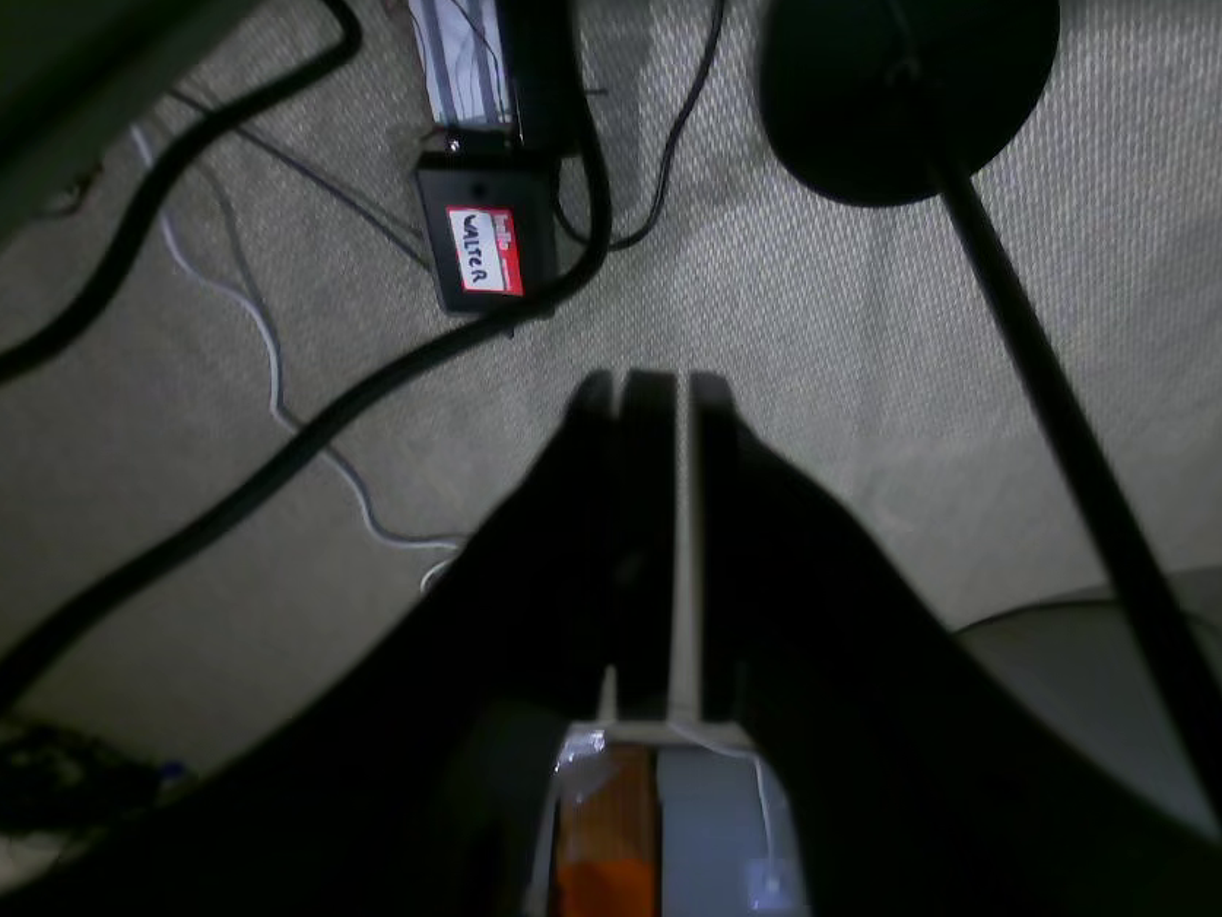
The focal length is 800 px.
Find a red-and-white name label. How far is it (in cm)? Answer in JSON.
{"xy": [481, 224], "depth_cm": 59.4}
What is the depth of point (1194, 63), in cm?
64.3
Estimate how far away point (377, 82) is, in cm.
60.8
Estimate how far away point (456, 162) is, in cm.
57.0
